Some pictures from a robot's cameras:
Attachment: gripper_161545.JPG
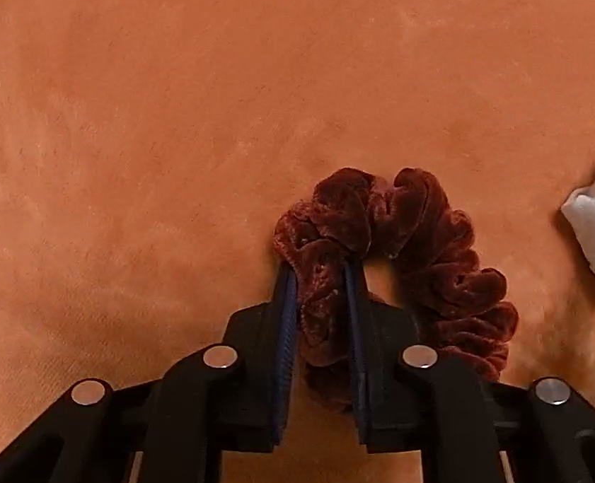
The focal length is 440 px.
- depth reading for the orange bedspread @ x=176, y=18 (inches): 5.6
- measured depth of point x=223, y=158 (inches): 5.5
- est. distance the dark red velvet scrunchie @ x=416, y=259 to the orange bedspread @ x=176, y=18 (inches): 4.7
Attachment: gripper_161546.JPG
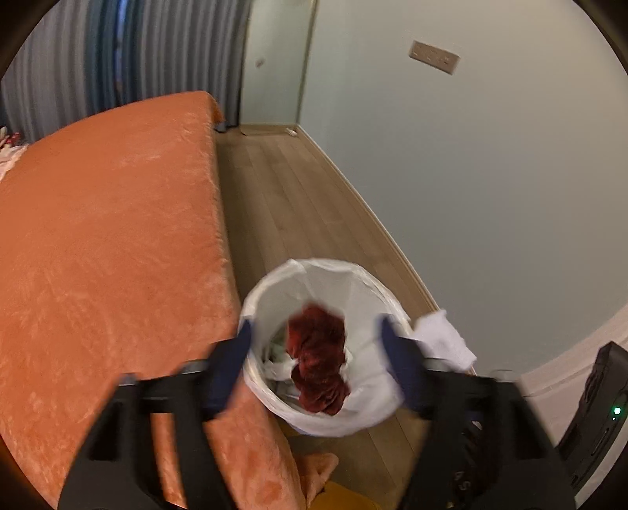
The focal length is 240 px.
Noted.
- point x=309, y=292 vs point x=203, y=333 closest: point x=203, y=333
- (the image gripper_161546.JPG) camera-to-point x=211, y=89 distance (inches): 55.0
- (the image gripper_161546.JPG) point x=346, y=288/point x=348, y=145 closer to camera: point x=346, y=288
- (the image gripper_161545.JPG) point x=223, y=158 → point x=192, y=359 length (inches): 3.0
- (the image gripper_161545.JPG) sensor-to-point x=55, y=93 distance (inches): 5.1
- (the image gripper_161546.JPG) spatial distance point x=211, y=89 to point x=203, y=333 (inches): 73.4
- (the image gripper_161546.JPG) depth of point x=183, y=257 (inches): 14.6
